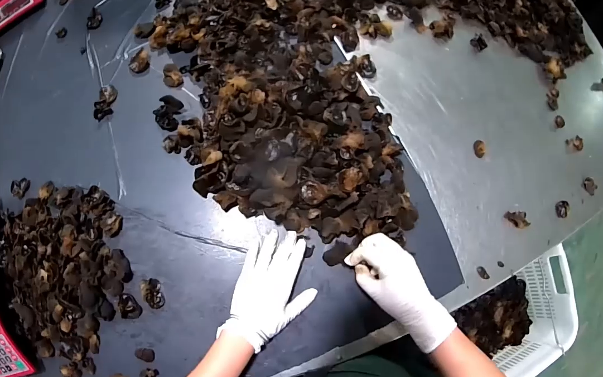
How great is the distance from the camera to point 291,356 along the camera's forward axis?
43.9 cm

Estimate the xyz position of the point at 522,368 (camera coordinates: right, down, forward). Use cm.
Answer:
(60.7, 46.6, 68.6)

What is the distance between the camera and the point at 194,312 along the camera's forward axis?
442mm

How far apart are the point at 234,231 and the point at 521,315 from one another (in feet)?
3.066

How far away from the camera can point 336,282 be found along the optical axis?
0.461 metres

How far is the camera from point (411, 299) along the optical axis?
0.373 metres

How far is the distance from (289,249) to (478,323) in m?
0.727

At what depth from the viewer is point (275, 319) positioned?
16.44 inches

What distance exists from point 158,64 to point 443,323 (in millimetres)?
577

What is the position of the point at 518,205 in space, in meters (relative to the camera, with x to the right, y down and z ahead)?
(0.373, 0.023, 0.503)

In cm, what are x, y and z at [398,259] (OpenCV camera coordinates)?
(12.0, 8.5, 40.3)

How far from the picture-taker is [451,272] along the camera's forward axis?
475 mm

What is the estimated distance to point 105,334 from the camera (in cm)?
42.6

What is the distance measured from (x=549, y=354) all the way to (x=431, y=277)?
626mm

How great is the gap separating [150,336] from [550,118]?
831 millimetres

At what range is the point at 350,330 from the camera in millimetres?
451

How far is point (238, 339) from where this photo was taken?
0.389 m

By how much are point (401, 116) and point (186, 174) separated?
0.344 metres
